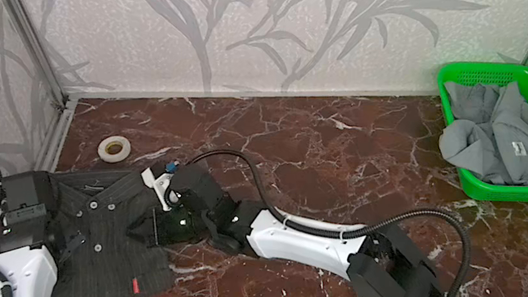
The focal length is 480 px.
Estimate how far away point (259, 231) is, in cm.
68.5
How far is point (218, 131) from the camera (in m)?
1.175
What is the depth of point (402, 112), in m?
1.220
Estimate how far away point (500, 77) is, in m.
1.199
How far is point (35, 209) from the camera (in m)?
0.632
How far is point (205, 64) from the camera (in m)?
1.223
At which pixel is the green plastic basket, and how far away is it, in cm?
(506, 141), 104.8 cm
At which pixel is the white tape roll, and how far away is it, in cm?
(116, 148), 113.2 cm
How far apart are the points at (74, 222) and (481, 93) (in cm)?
98.0
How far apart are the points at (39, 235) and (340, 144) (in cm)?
74.5
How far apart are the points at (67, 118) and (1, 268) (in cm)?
76.7
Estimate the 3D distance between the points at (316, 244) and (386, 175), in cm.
51.4
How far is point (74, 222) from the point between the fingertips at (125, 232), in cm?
9.1
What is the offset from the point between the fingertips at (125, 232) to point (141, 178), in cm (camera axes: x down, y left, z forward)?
-10.0, -3.2, -1.2
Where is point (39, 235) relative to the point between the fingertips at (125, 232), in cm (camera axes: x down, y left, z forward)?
-5.7, 1.3, -30.1
